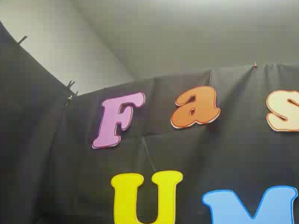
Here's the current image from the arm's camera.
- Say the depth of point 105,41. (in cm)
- 281 cm
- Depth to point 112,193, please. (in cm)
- 100 cm
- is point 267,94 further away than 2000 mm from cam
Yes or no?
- No
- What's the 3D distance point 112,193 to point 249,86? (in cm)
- 81 cm
